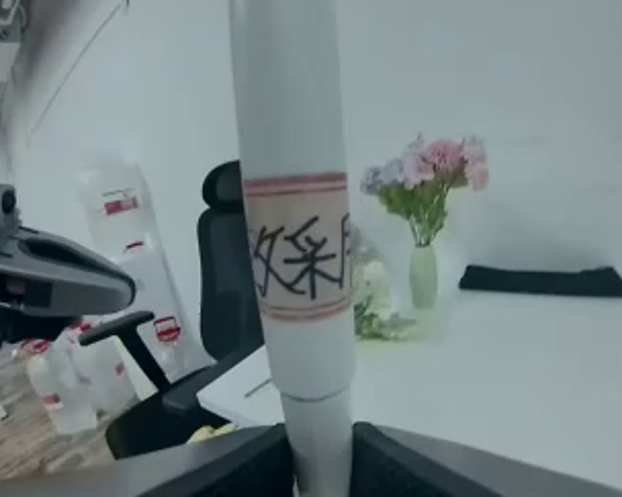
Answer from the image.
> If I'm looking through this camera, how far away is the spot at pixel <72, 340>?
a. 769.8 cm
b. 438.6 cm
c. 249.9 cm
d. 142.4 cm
d
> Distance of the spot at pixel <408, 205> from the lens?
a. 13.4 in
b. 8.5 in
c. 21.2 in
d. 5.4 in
c
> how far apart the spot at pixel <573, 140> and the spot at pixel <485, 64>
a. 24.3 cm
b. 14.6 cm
a
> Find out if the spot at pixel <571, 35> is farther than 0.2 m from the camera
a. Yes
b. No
a
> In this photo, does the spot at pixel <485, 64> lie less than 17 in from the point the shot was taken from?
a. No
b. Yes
a
